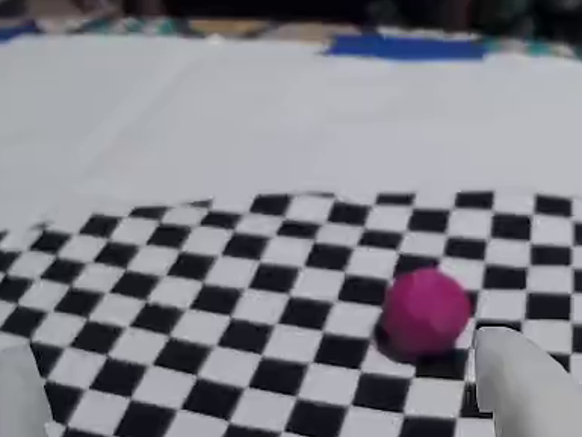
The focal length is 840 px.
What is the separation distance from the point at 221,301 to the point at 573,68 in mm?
328

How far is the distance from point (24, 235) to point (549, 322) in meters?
0.265

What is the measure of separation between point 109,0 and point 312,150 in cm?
92.8

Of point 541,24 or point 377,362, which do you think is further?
point 541,24

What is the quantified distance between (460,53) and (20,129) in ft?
1.038

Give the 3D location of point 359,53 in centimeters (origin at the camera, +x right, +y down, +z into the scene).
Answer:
(4.8, -11.9, 59.0)

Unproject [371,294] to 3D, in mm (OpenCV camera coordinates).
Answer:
(34, 33, 357)

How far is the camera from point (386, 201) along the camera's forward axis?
422 millimetres

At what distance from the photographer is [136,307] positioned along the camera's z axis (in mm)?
358

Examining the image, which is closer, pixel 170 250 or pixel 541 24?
pixel 170 250

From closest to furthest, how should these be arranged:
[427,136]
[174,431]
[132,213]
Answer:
[174,431], [132,213], [427,136]

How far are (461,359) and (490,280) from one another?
5.6cm

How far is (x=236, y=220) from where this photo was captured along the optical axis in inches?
16.27

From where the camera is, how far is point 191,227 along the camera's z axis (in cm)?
41.0

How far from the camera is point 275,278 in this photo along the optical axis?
14.61 inches

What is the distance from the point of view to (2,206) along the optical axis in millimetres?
441

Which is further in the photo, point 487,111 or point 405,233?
point 487,111

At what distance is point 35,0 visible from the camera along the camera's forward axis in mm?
1408

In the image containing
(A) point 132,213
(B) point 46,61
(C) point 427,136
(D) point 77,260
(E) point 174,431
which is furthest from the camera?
(B) point 46,61

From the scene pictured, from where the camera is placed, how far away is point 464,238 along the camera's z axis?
38.9 centimetres

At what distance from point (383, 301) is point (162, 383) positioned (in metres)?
0.102

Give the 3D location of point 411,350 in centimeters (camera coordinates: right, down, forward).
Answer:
(4.6, 5.0, 31.3)

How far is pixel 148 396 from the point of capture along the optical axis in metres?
0.307
